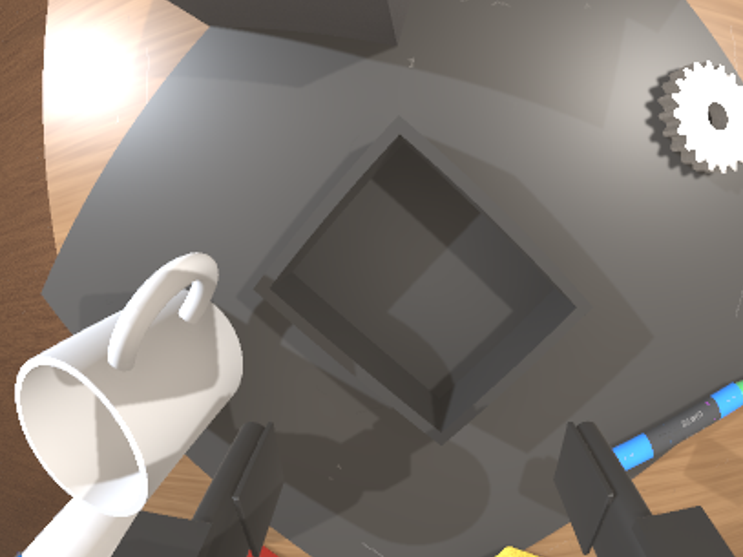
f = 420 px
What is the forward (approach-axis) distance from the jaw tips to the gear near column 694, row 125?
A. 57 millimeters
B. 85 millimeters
A
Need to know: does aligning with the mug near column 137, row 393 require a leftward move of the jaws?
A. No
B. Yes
B
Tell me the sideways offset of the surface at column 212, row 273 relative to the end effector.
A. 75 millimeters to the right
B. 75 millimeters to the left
B
